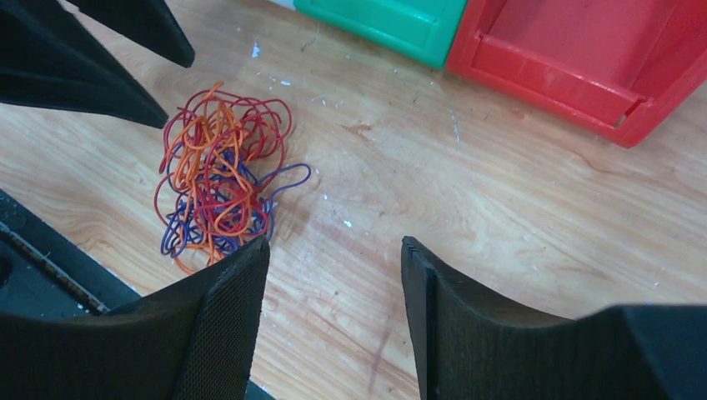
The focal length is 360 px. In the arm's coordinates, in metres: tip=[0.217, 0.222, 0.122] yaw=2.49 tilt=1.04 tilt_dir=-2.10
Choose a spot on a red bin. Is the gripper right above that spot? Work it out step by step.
Red bin: pixel (599, 60)
Going straight down, the gripper lands at: (376, 250)
Gap right in the image ≈ 0.154 m
Gap up in the image ≈ 0.123 m
Image right, in the arm's axes = (cos(yaw), sin(yaw)) = (cos(2.49), sin(2.49)) = (-0.795, 0.606)
Image up, in the arm's axes = (-sin(yaw), cos(yaw)) = (-0.606, -0.795)
Move = gap right × image right + gap up × image up = 0.154 × (-0.795, 0.606) + 0.123 × (-0.606, -0.795) = (-0.197, -0.004) m
Target = tip + move = (0.217, 0.222) + (-0.197, -0.004) = (0.020, 0.218) m
Distance to move = √((-0.197)² + (-0.004)²) = 0.197 m
Lined up (within 0.02 m)? 0.197 ≥ 0.02, so no
